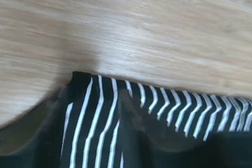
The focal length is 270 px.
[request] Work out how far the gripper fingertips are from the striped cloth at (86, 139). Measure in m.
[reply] 0.044
